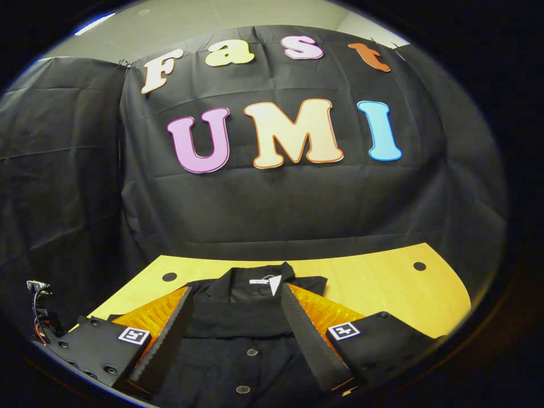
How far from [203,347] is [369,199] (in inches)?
31.40

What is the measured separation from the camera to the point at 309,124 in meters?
0.68

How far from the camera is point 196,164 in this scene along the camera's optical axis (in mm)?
736

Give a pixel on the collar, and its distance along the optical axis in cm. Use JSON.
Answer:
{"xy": [264, 281], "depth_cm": 46.1}

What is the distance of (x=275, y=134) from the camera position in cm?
69.4

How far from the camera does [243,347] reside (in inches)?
9.09

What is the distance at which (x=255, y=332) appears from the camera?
0.26 metres

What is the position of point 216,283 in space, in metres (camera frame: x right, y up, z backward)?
(-0.143, -0.243, -0.449)

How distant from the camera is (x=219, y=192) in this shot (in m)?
0.76

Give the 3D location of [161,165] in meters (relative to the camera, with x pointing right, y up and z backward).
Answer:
(-0.498, 0.220, -0.741)

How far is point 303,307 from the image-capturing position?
10.4 cm

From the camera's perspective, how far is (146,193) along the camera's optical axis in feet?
2.51

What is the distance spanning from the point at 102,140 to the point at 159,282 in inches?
36.77

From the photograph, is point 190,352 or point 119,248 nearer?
point 190,352

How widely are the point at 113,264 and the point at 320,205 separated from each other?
1.09 m

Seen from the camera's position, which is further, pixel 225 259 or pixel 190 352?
pixel 225 259

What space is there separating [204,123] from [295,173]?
447 millimetres

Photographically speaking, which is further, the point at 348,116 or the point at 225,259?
the point at 225,259
